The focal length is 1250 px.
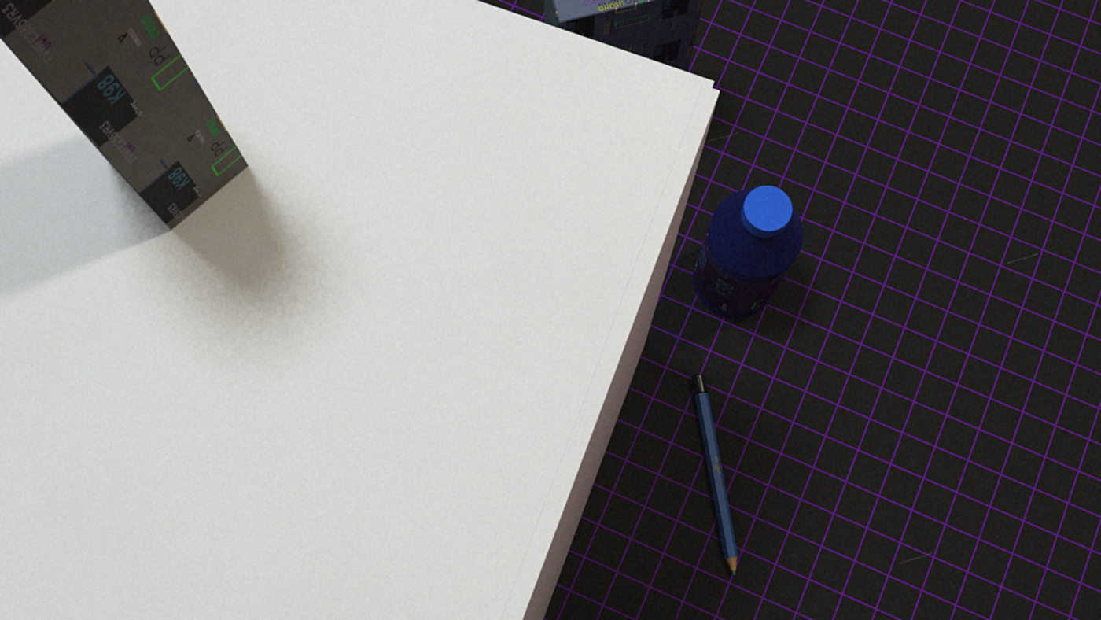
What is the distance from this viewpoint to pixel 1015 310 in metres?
0.911

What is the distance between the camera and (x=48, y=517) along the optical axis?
458 mm

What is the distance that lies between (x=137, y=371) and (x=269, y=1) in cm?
16.2

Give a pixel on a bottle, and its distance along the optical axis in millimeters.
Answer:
(747, 252), 799 millimeters

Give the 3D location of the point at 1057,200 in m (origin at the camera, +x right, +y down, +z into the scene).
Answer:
(0.379, -0.082, 0.935)

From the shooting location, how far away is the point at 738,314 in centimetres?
89.7

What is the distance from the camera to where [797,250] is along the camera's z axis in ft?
2.667

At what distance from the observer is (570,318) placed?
1.572 ft

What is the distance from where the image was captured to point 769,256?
0.799 meters

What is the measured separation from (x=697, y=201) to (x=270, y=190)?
0.494m

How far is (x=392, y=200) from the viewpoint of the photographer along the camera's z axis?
492 millimetres

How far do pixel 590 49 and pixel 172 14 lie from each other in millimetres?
173

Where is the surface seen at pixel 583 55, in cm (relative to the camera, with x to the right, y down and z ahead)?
(1.4, -10.4, 51.0)

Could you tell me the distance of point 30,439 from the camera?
46.6 centimetres

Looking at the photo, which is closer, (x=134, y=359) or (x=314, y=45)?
(x=134, y=359)

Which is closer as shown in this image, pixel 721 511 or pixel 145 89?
pixel 145 89

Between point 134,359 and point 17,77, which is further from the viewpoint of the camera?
point 17,77

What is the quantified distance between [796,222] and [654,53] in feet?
0.485
